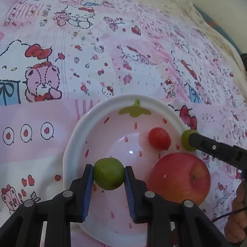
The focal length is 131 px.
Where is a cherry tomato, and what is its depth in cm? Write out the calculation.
Location: (159, 138)
Endpoints: (154, 148), (164, 129)
Size in the image = √((164 - 154)² + (148 - 129)²) = 21 px
True size ≈ 2.9 cm
Depth = focal length · true size / size in the image = 131 · 2.9 / 21 = 18.1 cm
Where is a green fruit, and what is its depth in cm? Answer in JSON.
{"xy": [109, 173], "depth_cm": 10.7}
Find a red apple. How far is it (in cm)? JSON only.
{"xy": [179, 177], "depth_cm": 11.5}
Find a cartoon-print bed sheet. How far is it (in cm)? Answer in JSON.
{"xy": [22, 110], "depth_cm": 11.5}
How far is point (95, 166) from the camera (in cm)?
11.4
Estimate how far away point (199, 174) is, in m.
0.114
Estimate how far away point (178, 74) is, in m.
0.216
